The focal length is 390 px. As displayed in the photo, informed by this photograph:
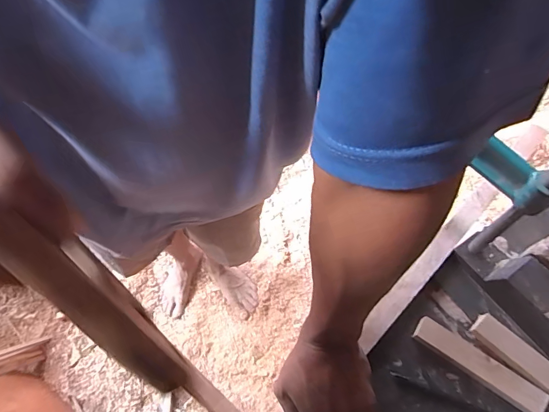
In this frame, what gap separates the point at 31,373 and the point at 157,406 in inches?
17.19

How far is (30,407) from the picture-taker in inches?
38.92

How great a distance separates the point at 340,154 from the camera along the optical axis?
19.0 centimetres

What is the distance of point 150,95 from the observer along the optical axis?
0.774ft

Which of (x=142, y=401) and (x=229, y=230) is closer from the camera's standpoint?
(x=229, y=230)

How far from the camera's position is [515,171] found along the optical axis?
34.1 centimetres

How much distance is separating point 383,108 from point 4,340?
1.463m

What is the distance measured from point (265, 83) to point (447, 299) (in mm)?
354

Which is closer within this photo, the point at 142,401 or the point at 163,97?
the point at 163,97

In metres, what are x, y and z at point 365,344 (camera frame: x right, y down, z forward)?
(0.094, 0.144, 0.397)

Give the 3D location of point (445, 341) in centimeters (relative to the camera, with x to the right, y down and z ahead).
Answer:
(18.3, 14.6, 41.4)

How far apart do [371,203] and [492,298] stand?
1.041 feet

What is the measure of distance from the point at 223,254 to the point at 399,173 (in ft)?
1.938

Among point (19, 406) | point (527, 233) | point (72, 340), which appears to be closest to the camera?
point (527, 233)

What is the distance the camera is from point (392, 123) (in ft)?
0.536

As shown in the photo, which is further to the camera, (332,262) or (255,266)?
(255,266)

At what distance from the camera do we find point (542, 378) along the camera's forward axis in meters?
0.387

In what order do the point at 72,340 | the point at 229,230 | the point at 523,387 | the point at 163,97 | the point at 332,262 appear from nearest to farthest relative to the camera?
the point at 163,97 → the point at 332,262 → the point at 523,387 → the point at 229,230 → the point at 72,340

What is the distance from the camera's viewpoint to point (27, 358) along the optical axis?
1139 mm

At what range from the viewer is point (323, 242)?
0.265m

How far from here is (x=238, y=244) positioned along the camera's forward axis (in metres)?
0.715

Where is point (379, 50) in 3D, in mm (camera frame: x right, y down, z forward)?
(38, -56, 145)

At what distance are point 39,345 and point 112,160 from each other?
113.7cm
